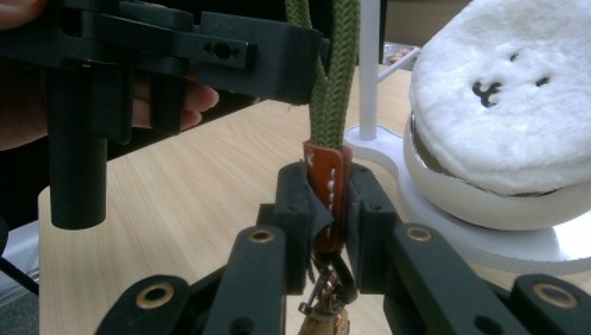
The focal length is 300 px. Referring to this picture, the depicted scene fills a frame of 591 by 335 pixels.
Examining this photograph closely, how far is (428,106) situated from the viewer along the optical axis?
216 mm

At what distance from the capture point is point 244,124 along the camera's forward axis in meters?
0.449

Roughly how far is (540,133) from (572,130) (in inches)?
0.52

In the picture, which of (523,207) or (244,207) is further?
(244,207)

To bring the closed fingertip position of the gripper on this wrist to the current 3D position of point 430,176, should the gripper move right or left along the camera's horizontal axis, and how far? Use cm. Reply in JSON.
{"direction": "right", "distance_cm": 8.7}

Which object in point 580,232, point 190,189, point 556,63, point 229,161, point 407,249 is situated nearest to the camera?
point 407,249

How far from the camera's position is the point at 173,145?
0.424 m

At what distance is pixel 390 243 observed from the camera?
0.072 metres

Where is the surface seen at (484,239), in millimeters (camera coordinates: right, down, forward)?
(140, 53, 222)

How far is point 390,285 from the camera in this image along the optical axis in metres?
0.074

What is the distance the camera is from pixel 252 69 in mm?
99

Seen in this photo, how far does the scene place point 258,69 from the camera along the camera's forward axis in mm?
98

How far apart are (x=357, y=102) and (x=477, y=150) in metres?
0.295

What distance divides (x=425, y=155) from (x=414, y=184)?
0.067 m

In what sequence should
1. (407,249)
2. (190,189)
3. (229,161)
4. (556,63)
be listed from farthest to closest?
(229,161), (190,189), (556,63), (407,249)

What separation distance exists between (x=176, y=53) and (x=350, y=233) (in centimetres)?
8.0

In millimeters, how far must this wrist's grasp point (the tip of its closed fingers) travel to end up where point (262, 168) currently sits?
247

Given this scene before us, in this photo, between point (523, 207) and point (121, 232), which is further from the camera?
point (121, 232)

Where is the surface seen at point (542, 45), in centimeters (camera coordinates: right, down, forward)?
(15.3, -7.5, 18.5)

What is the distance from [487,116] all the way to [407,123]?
0.194 ft

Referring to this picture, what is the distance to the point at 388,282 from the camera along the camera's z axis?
0.245ft

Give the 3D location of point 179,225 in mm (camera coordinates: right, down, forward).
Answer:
(-112, 56, 293)

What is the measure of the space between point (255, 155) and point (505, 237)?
10.41 inches

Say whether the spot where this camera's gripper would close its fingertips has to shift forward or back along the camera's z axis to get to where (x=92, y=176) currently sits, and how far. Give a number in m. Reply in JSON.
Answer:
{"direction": "forward", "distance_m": 0.051}

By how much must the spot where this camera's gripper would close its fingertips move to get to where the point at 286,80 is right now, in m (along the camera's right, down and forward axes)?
(-0.011, -0.032, -0.025)

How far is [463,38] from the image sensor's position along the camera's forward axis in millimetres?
220
